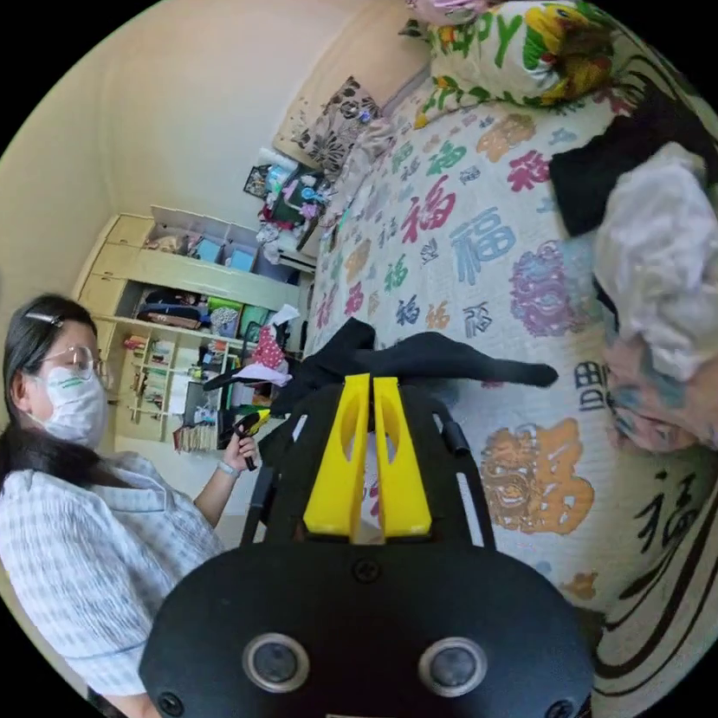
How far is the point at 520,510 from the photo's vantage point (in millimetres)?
234

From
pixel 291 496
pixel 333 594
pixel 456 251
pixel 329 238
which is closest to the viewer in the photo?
pixel 333 594

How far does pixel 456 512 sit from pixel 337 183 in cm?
160.9

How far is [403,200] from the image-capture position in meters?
0.661

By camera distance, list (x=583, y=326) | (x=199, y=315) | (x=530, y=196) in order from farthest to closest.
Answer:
(x=199, y=315)
(x=530, y=196)
(x=583, y=326)

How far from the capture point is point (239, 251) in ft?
8.351

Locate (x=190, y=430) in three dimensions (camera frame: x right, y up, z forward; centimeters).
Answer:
(-162.1, -63.2, 194.6)

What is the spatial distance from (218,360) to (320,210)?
1742 millimetres

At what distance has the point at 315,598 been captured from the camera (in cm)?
3.4

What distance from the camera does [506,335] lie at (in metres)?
0.317

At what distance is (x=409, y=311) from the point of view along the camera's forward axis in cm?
52.7

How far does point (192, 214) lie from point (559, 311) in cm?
303.2

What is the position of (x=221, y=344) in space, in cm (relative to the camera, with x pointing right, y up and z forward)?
(-141.3, 17.5, 229.3)

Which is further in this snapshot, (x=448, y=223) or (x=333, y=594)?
(x=448, y=223)

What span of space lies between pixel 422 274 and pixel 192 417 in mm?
2687

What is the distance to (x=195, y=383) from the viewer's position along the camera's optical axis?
2.334 metres

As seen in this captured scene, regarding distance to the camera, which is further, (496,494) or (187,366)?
(187,366)

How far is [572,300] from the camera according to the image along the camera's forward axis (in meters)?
0.239

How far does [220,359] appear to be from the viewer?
2.301 metres

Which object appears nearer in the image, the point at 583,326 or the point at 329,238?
the point at 583,326

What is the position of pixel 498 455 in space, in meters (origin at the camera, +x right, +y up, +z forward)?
(0.194, -0.130, 0.287)

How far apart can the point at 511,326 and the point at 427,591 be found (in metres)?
0.360

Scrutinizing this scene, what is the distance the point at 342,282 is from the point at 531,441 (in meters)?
0.824
